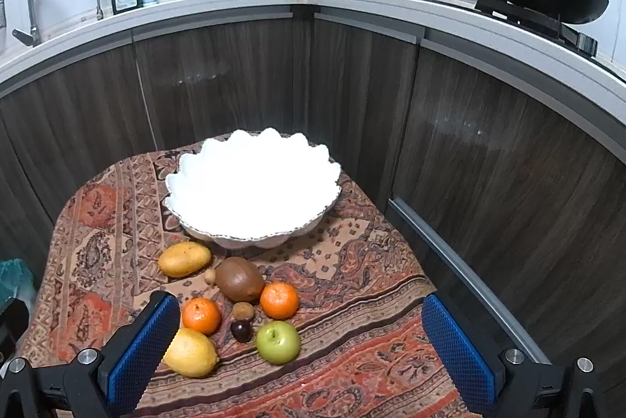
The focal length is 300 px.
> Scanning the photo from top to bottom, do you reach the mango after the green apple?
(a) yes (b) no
(b) no
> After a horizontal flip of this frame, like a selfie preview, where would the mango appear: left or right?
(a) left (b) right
(b) right
